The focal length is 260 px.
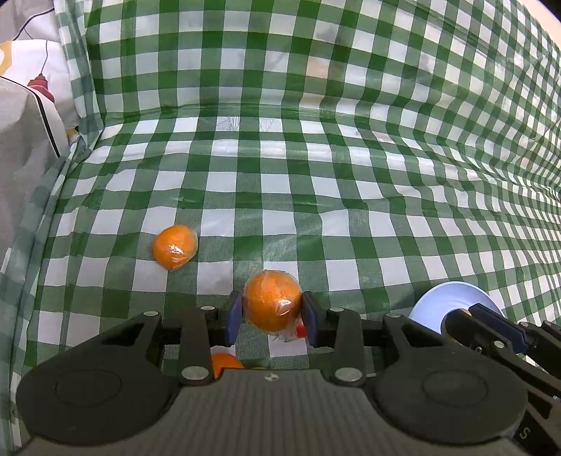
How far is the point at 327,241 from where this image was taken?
0.26 meters

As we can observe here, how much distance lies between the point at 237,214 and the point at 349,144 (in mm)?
195

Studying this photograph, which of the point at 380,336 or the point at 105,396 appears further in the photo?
the point at 380,336

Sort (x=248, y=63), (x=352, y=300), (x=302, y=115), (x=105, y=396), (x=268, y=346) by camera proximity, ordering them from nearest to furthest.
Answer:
(x=105, y=396)
(x=268, y=346)
(x=352, y=300)
(x=248, y=63)
(x=302, y=115)

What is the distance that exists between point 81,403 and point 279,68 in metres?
0.39

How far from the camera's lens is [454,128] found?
384mm

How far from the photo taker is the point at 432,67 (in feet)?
0.99

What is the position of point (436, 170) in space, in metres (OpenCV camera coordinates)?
(0.259, -0.101, 0.348)

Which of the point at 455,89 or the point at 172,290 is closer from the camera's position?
the point at 172,290

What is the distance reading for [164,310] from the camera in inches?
7.73

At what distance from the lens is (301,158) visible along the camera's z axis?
1.040 feet

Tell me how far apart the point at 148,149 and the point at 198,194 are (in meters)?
0.11

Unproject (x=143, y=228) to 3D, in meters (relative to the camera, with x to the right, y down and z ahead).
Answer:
(-0.127, -0.005, 0.231)

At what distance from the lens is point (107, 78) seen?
0.26 metres

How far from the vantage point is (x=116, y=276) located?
201 millimetres

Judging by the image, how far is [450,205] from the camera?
0.32 meters

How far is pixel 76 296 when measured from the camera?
180 millimetres

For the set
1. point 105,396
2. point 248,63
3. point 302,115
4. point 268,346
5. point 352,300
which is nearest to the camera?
point 105,396

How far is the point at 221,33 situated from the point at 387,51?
0.24m

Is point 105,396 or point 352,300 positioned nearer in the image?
point 105,396

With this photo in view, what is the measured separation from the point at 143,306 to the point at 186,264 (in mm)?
55

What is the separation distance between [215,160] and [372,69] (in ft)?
0.88

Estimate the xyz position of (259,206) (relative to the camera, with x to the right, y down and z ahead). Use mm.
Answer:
(-15, -28, 268)
